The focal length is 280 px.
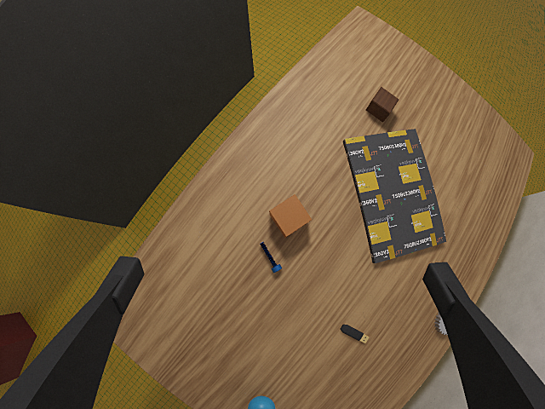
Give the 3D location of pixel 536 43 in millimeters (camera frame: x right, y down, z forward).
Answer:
(2103, -1288, 1284)

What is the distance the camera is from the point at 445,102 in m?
0.467

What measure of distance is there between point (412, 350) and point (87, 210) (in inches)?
36.26

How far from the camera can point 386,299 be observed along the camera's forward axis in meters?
0.410

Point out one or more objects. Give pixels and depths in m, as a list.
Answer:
- book (394, 193): 0.424 m
- block (289, 216): 0.388 m
- bolt (271, 259): 0.410 m
- cube (382, 104): 0.422 m
- USB stick (354, 333): 0.394 m
- ball (261, 403): 0.352 m

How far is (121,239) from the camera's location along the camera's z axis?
105.1 centimetres

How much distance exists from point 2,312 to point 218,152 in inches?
64.86

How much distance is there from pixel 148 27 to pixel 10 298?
4.962 ft

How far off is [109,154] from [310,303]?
666 millimetres

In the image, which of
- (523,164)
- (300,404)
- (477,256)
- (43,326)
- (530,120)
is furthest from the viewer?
(530,120)

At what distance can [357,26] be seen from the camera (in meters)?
0.493

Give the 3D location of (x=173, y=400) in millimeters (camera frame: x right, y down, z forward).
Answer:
(-417, 821, 942)

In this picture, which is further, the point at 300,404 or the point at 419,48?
the point at 419,48

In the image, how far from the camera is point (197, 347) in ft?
1.304

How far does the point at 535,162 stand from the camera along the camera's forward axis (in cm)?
111.5

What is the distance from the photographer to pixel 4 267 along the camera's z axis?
3.337 ft

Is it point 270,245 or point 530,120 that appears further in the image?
point 530,120

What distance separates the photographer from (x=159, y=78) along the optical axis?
0.682 m
